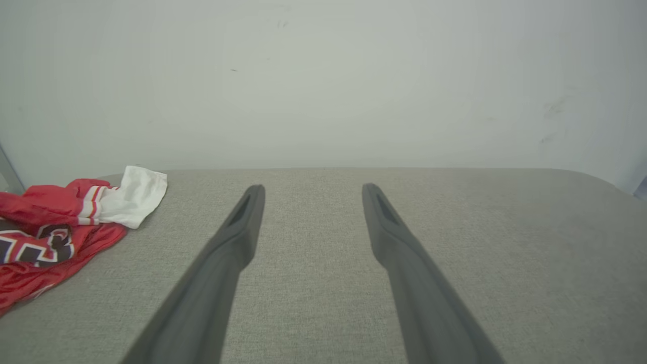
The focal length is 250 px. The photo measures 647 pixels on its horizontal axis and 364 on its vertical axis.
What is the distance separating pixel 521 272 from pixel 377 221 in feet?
0.934

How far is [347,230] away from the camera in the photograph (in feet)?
1.018

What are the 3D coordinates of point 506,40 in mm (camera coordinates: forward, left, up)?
(548, -427, 310)

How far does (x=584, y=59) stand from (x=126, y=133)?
114.5 cm

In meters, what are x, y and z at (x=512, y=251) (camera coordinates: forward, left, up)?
(0.287, -0.229, -0.093)

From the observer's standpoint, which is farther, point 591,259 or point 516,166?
point 516,166

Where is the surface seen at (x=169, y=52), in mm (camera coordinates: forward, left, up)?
(504, 317, 254)

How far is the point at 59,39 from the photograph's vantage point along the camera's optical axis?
0.471 meters

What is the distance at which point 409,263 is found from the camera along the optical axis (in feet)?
0.220

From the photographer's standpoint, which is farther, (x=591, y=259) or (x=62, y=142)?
(x=62, y=142)

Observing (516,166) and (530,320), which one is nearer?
(530,320)

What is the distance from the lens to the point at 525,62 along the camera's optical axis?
0.575 m

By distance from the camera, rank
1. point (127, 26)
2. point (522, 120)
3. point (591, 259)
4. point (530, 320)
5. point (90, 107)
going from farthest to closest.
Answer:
point (522, 120)
point (90, 107)
point (127, 26)
point (591, 259)
point (530, 320)

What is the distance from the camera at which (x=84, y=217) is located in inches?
10.16

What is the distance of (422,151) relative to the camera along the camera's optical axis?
0.662 m

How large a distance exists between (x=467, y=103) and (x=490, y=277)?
0.495 m

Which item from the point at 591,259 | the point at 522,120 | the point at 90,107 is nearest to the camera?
the point at 591,259

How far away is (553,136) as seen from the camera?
674mm

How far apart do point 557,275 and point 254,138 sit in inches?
22.95

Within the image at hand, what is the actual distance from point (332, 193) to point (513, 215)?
0.268m

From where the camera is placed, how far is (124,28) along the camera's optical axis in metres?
0.475

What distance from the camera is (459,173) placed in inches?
18.80

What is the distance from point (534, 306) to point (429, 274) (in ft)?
0.862
